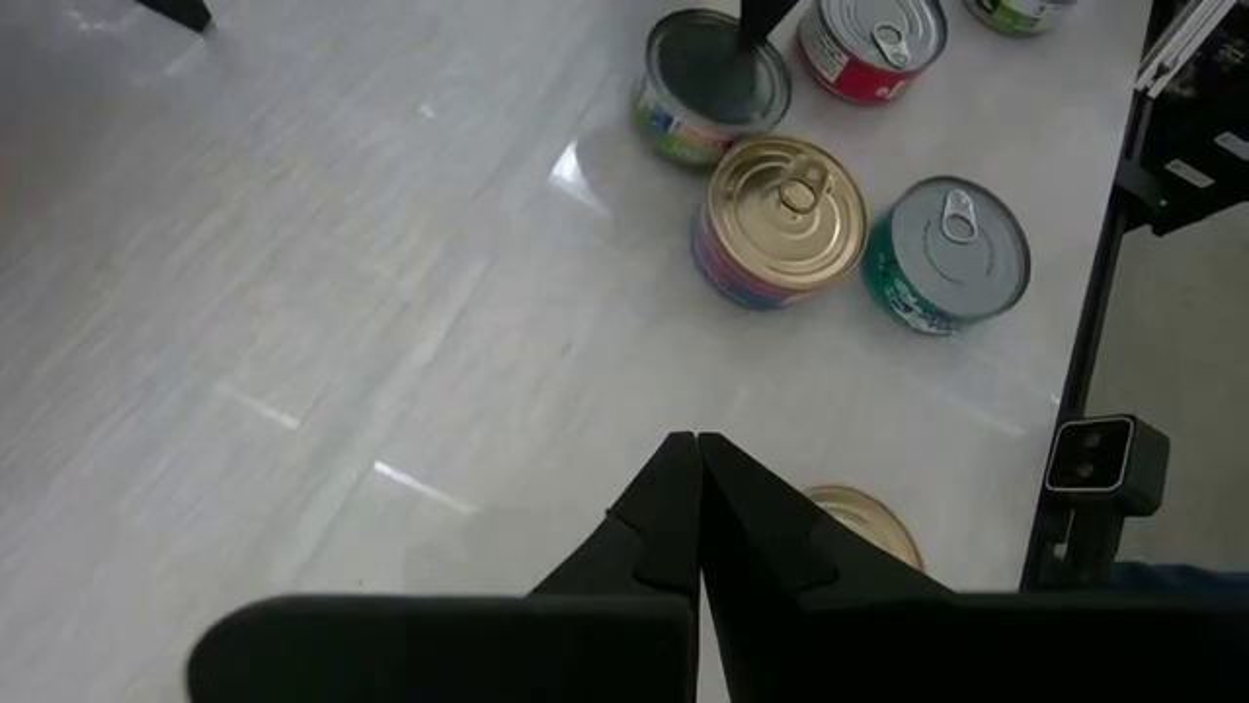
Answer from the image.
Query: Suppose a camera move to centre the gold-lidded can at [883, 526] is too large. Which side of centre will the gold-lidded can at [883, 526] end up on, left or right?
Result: left
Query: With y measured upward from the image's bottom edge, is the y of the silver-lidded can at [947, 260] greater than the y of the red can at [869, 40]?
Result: no
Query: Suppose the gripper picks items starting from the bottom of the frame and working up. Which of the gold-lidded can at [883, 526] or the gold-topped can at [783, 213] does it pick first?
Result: the gold-lidded can
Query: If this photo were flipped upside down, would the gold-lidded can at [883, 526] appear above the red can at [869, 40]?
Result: yes
